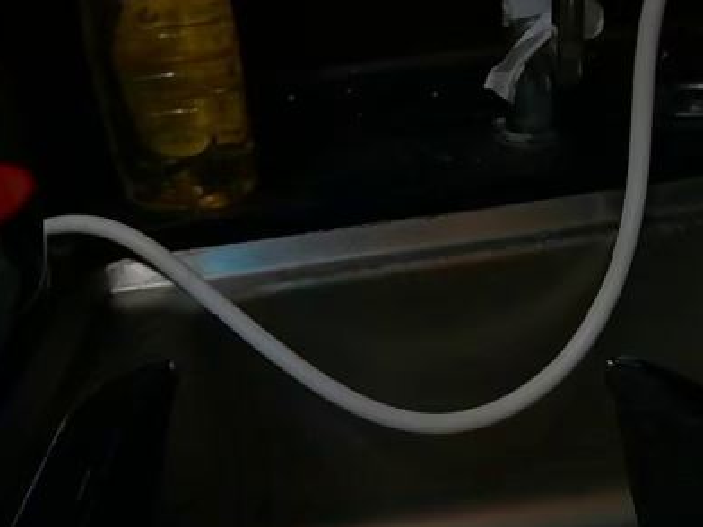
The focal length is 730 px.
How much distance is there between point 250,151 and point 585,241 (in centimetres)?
20.0

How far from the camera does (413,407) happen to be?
43.5 cm

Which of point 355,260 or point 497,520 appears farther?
point 497,520

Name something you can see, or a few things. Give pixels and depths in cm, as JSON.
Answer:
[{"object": "white hose", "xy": [481, 414], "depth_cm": 40.2}]

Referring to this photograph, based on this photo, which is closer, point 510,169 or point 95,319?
point 95,319

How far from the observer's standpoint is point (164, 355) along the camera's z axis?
0.373 m

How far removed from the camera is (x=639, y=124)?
0.388m

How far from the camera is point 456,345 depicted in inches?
16.68

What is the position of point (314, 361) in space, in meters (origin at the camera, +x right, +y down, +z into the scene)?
(-0.022, 0.055, 0.412)

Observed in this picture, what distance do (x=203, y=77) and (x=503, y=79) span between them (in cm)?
16.6

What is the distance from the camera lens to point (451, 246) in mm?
407

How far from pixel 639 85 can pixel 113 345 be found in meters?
0.303

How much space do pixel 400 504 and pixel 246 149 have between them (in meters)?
0.241

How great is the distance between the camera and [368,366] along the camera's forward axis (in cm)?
42.0

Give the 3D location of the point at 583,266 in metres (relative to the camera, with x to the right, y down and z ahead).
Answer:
(0.129, 0.001, 0.413)

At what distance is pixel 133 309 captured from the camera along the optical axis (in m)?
0.387

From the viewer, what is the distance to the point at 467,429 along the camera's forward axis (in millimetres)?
401
